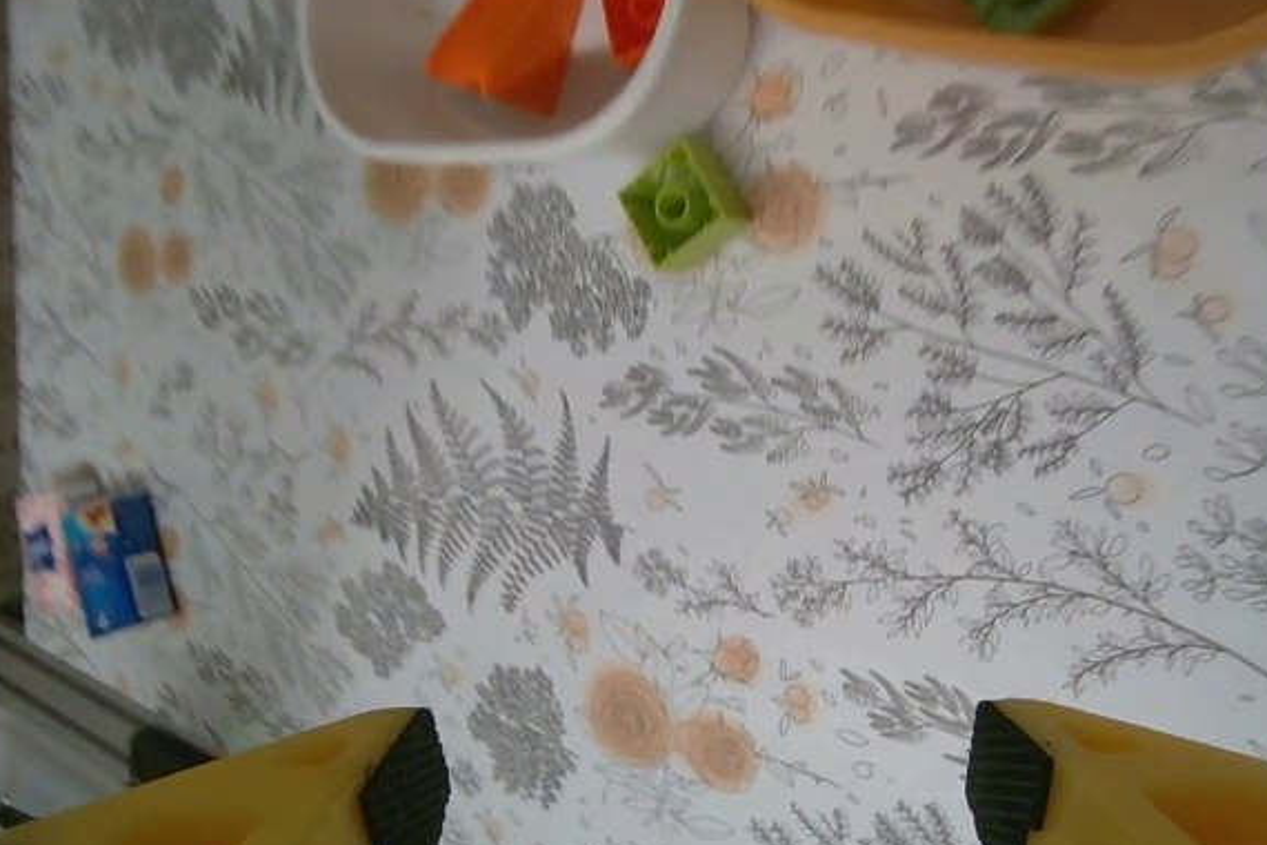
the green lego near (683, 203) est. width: 36 mm.
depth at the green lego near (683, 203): 297 mm.
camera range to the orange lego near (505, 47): 311 mm.
